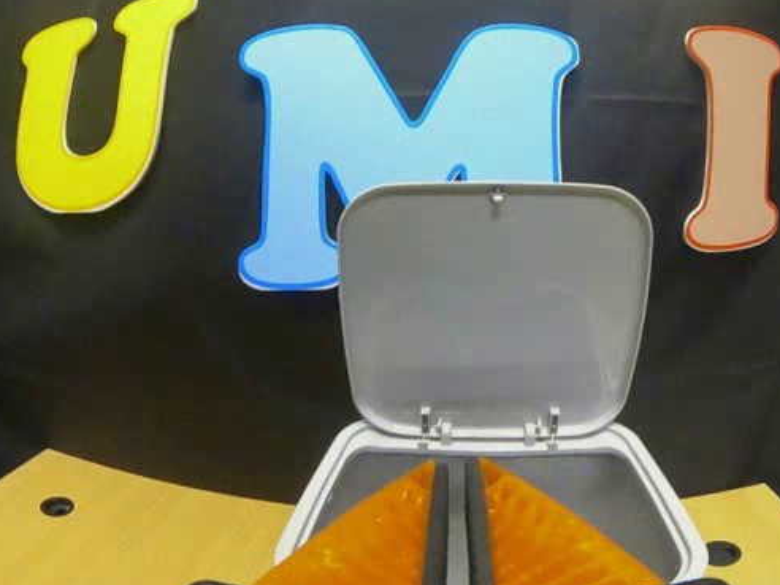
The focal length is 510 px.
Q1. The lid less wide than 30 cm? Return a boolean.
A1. True

